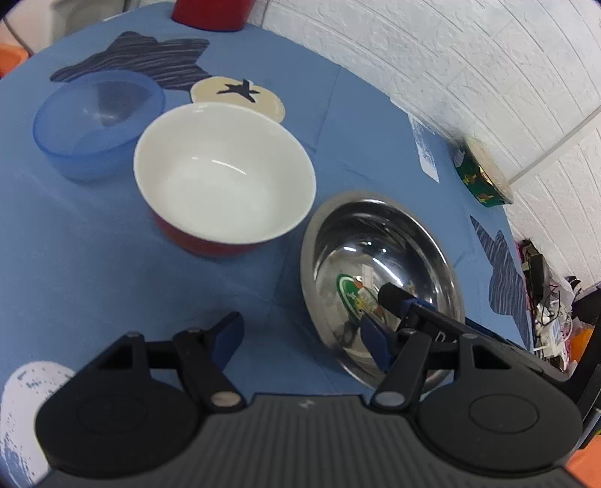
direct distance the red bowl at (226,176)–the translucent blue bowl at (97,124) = 13 cm
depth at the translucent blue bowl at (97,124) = 17 cm
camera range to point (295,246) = 21 cm
